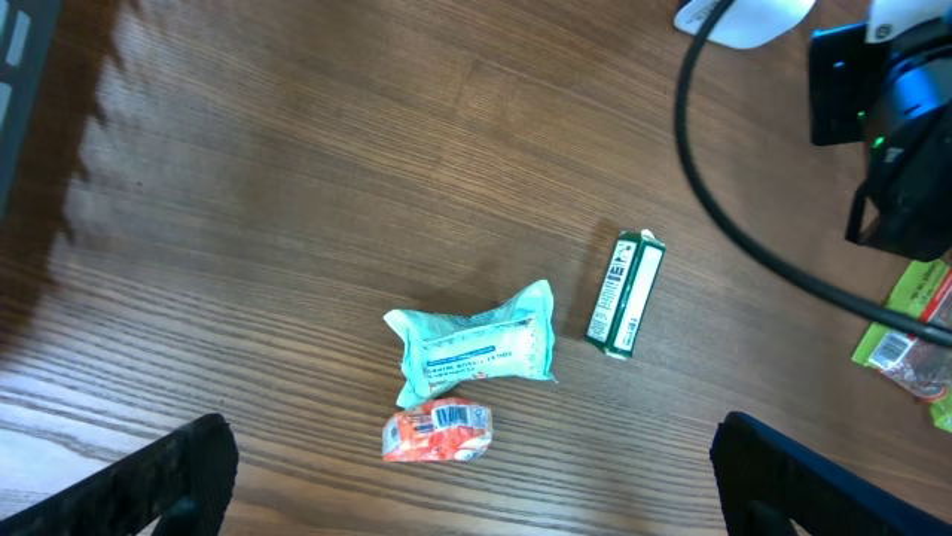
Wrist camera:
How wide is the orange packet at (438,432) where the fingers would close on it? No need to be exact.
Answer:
~41 millimetres
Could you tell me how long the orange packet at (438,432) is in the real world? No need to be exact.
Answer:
~74 millimetres
